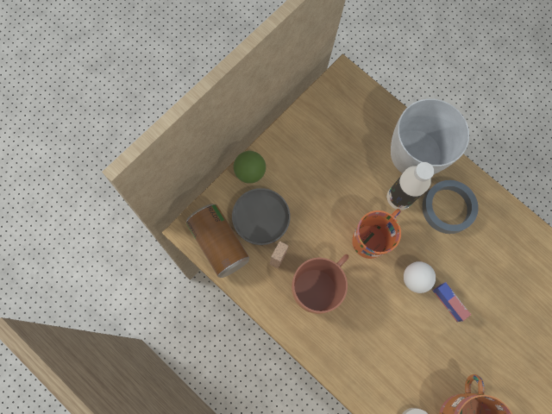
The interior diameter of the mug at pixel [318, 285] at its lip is 88 millimeters.
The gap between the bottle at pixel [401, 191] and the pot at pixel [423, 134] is 7 millimeters.
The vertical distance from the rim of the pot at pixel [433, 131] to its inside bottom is 110 millimeters.
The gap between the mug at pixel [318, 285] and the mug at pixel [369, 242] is 25 millimeters.
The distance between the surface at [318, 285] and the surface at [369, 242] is 128 millimeters.
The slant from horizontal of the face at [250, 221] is 0 degrees.
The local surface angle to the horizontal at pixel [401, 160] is 83 degrees.
